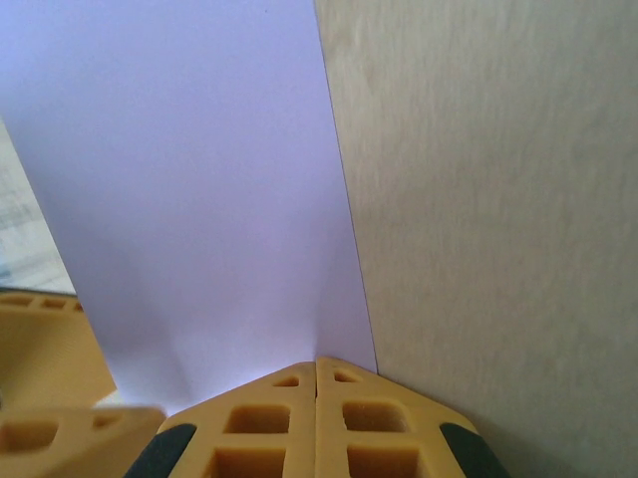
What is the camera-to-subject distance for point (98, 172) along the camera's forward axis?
0.097m

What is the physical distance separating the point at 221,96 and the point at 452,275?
2.10 inches

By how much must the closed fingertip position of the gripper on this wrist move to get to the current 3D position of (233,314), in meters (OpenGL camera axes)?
(-0.021, 0.015, -0.003)

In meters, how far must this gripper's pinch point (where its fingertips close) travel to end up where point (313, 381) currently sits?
0.016

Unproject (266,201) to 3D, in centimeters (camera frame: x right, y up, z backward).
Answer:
(-1.0, 0.7, -7.9)

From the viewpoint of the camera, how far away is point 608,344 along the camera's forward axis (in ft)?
0.161

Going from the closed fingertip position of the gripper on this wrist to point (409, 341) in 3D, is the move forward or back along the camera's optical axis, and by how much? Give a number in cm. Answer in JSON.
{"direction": "back", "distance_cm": 2.2}

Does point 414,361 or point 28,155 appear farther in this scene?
point 28,155

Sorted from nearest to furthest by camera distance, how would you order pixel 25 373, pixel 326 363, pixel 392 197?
pixel 392 197 < pixel 326 363 < pixel 25 373

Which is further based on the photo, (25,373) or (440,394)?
(25,373)

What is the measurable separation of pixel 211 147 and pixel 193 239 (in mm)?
24

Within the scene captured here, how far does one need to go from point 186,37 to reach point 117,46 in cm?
1.9

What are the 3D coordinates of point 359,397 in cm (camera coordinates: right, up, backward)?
(0.8, -3.0, -7.2)

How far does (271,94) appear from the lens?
0.229ft

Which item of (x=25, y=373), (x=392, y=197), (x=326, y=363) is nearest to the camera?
(x=392, y=197)

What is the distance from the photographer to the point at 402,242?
66 mm

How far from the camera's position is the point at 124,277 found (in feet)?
0.353

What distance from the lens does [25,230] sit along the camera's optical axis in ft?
1.387

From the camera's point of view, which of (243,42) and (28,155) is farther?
(28,155)

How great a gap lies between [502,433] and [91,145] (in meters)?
0.106

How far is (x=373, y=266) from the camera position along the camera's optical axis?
0.235 feet

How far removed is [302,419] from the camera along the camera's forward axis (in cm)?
6.5

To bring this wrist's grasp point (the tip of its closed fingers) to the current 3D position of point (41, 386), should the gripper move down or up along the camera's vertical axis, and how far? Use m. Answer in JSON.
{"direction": "down", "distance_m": 0.020}

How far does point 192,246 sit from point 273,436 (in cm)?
5.0

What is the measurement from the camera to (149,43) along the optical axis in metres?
0.078

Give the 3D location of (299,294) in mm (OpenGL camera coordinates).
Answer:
(-4, -12, -84)

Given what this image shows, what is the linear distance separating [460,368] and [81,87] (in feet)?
0.328
